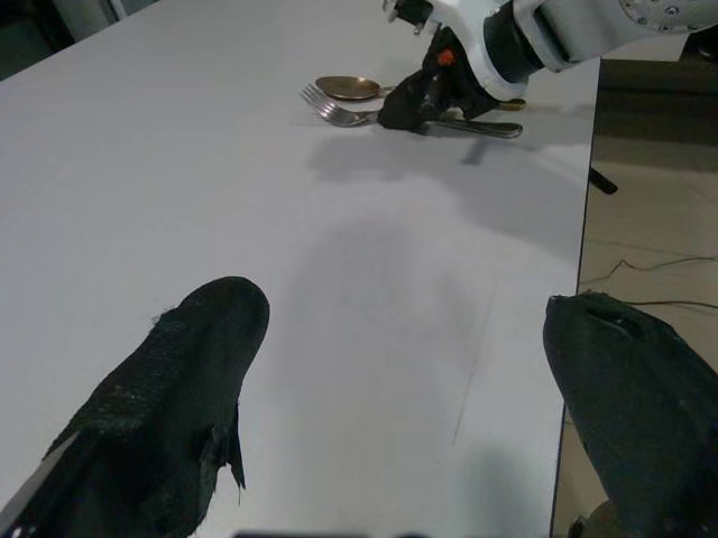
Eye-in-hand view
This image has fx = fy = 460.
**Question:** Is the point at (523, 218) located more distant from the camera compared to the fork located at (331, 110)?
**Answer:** no

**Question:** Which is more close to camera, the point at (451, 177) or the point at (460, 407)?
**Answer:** the point at (460, 407)

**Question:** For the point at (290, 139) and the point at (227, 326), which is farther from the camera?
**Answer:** the point at (290, 139)

